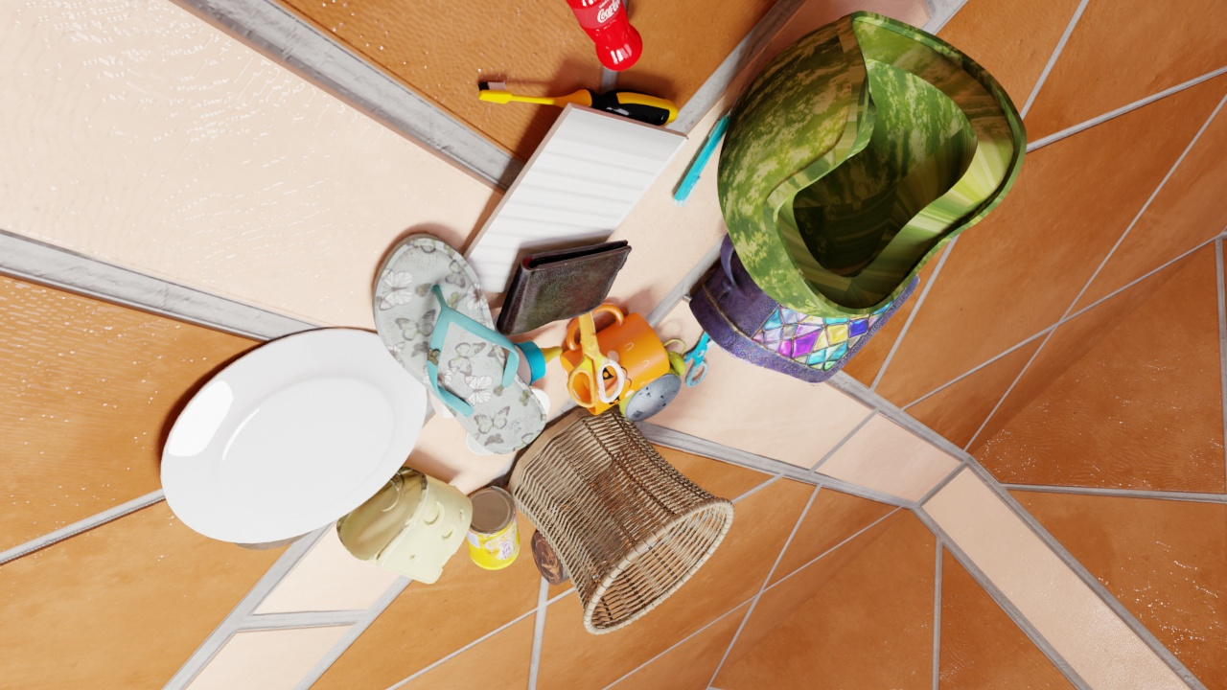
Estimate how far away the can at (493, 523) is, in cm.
110.2
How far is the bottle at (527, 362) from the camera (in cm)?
88.7
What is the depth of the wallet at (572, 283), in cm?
83.7
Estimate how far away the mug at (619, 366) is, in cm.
96.5
